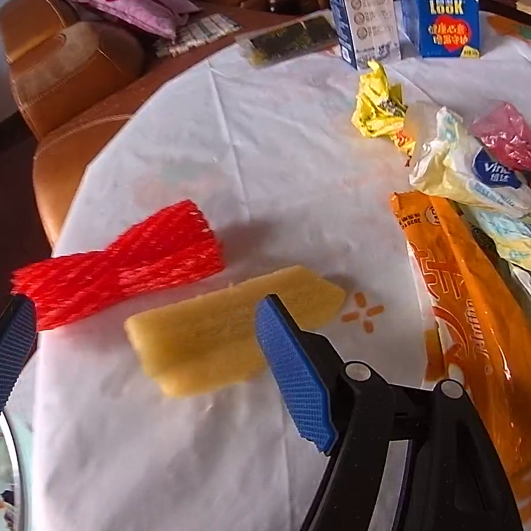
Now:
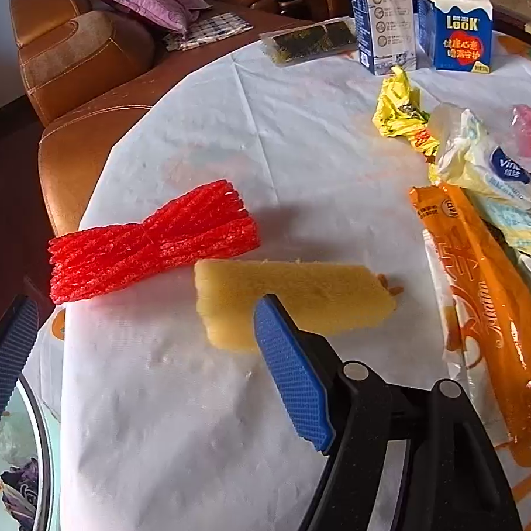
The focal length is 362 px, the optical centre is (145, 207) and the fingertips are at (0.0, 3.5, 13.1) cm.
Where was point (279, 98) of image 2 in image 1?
[255, 103]
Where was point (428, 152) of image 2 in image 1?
[412, 152]
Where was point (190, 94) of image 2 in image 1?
[164, 106]
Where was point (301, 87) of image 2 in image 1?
[278, 89]
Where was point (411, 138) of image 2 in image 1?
[394, 138]
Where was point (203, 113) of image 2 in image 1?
[176, 126]
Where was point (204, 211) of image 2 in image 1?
[165, 235]
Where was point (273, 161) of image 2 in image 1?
[246, 173]
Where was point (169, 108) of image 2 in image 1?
[143, 122]
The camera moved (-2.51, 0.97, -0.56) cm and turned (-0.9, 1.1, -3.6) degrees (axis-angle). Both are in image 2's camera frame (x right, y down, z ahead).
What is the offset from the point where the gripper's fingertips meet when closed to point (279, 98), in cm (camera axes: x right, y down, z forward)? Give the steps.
Match in image 1: (255, 103)
Lens distortion: too large to triangulate
Estimated depth ~ 29.4 cm
Right of the camera ~ 11.9 cm
Down from the camera ~ -9.6 cm
Offset = (right, down, depth) - fingertips = (11.9, -9.6, 29.4) - (0.0, 3.5, 13.1) = (11.9, -13.1, 16.3) cm
Would the fingertips close on that exact spot? no
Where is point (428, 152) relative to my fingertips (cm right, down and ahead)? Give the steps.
Match in image 1: (412, 152)
Lens distortion: too large to triangulate
Estimated depth ~ 17.3 cm
Right of the camera ~ 17.7 cm
Down from the camera ~ -3.5 cm
Offset = (right, down, depth) - fingertips = (17.7, -3.5, 17.3) - (0.0, 3.5, 13.1) = (17.7, -7.0, 4.2) cm
Would the fingertips close on that exact spot? no
